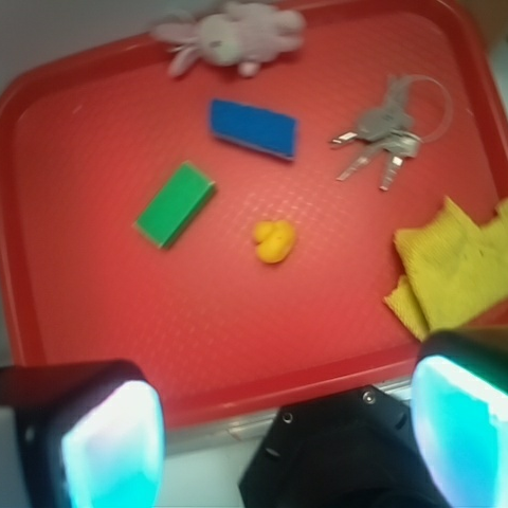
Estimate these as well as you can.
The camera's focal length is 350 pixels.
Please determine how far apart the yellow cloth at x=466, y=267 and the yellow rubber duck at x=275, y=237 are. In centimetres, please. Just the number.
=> 13.5
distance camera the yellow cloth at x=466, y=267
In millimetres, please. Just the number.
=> 243
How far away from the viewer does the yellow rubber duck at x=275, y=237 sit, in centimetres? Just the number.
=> 23.7
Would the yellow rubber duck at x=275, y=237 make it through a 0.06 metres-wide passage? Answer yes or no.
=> yes
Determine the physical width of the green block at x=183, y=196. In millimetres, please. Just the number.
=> 30
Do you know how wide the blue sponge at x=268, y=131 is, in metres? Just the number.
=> 0.029
